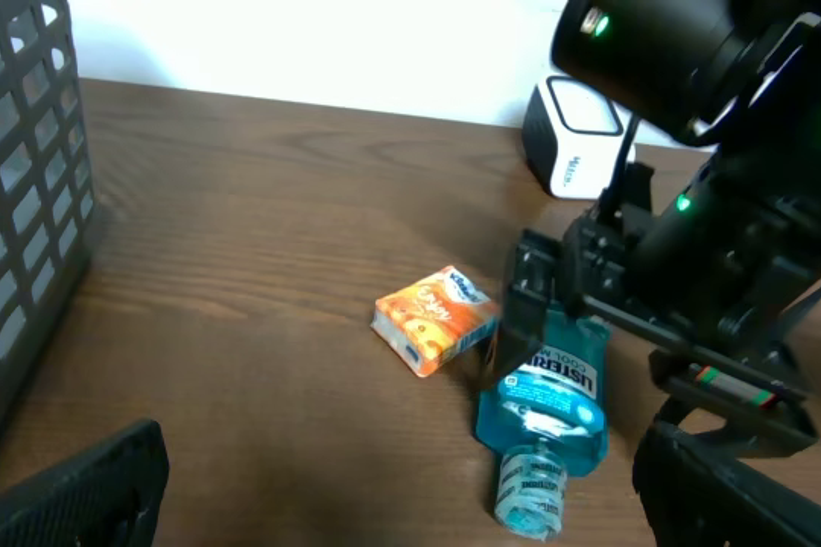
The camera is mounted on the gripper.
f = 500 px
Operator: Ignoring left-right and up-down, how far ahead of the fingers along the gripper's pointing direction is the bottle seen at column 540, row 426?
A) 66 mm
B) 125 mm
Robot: B
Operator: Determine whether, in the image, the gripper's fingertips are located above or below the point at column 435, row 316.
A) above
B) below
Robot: B
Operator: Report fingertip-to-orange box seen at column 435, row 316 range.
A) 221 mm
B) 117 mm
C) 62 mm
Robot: A
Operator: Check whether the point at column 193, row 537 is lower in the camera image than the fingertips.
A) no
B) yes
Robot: B
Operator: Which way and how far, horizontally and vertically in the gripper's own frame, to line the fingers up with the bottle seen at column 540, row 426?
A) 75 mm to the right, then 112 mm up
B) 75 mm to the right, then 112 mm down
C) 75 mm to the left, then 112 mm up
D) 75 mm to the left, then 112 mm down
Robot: B
